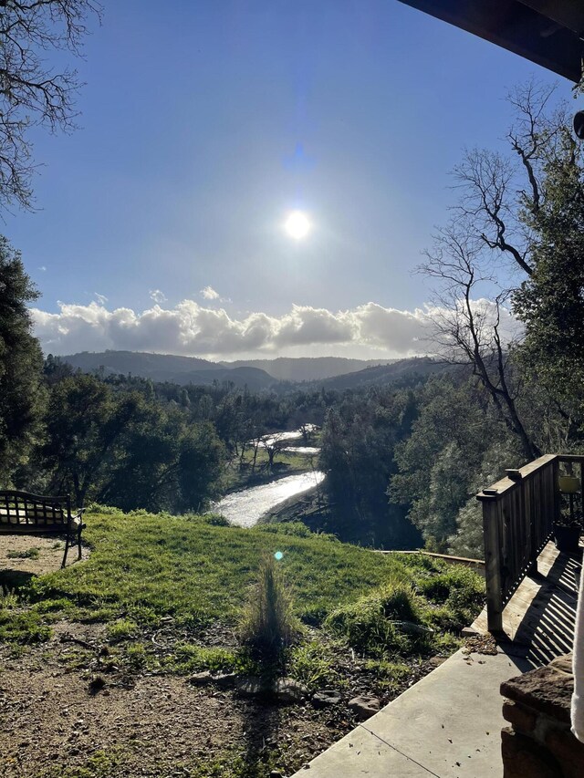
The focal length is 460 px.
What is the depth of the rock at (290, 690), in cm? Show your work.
Edges: (272, 691), (308, 691)
Actual size: about 23.7 cm
Size in pixels = 308 - 272 = 36 px
Distance = focal length * actual size / size in pixels = 460 * 23.7 / 36 = 302.8 cm
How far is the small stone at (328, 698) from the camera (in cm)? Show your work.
Edges: (310, 701), (342, 696)
Actual size: about 21.1 cm
Size in pixels = sqrt((342 - 310)^2 + (701 - 696)^2) = 32 px
Distance = focal length * actual size / size in pixels = 460 * 21.1 / 32 = 303.3 cm
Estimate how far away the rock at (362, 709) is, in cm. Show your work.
Edges: (347, 706), (381, 706)
Actual size: about 21.5 cm
Size in pixels = 381 - 347 = 34 px
Distance = focal length * actual size / size in pixels = 460 * 21.5 / 34 = 290.9 cm
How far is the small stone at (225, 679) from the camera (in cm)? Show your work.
Edges: (213, 680), (237, 679)
Actual size: about 17.4 cm
Size in pixels = sqrt((237 - 213)^2 + (680 - 679)^2) = 24 px
Distance = focal length * actual size / size in pixels = 460 * 17.4 / 24 = 333.5 cm
